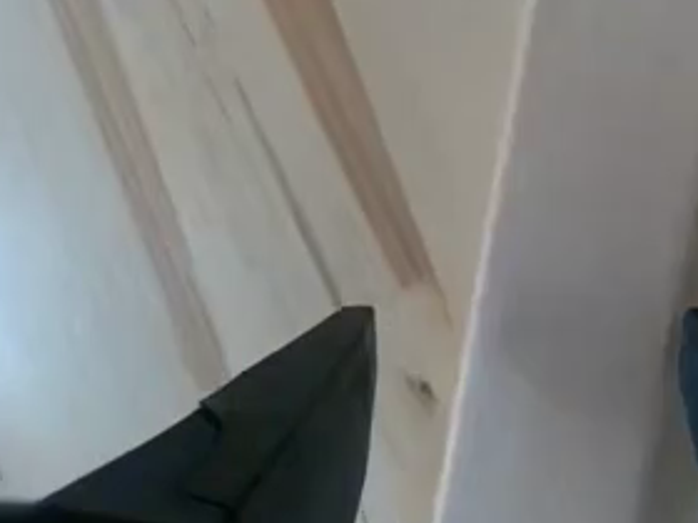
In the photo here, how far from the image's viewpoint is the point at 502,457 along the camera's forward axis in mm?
126

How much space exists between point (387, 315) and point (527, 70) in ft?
0.156

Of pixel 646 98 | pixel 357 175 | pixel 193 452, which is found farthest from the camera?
pixel 357 175

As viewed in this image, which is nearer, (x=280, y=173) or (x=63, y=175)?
(x=280, y=173)

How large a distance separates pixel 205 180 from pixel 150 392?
1.65 inches

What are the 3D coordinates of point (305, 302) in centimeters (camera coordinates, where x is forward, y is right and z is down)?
(14.6, -0.7, 0.7)

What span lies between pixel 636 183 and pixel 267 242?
0.219 feet

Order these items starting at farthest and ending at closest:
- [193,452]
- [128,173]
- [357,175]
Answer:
[128,173], [357,175], [193,452]

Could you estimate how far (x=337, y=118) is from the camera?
0.465ft

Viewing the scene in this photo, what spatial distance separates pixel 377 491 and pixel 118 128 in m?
0.084

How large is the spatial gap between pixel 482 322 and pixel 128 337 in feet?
0.240

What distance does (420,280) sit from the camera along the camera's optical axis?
0.137 m

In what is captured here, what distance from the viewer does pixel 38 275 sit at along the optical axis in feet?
0.565

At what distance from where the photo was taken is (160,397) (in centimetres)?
16.1

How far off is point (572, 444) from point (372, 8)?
0.260 ft

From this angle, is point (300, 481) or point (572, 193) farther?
point (572, 193)

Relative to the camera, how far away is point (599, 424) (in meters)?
0.121

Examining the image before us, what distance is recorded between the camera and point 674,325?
4.57 inches

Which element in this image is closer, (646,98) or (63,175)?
(646,98)

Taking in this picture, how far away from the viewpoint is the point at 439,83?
13.3 centimetres

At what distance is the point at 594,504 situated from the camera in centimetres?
12.2

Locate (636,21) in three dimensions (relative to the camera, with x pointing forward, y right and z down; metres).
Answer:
(0.113, 0.043, -0.036)

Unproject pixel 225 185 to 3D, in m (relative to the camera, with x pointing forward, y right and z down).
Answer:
(0.152, -0.022, -0.014)
